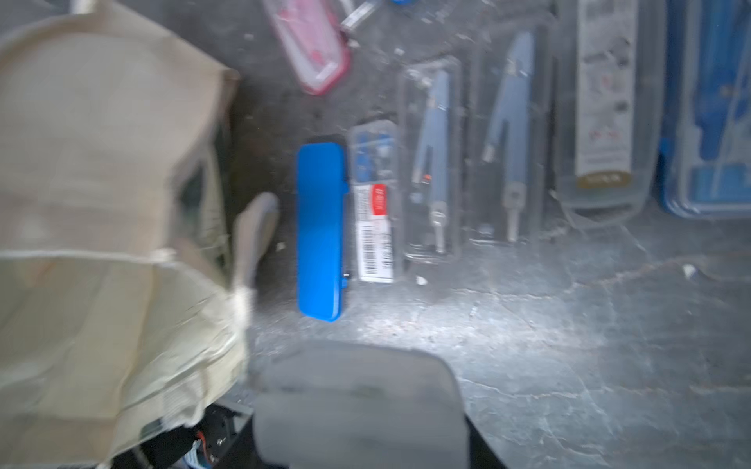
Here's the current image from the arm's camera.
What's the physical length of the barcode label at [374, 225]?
Tip to tip, the barcode label at [374, 225] measures about 87 millimetres.
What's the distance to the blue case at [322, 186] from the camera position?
The camera sees the blue case at [322, 186] at a depth of 263 millimetres.
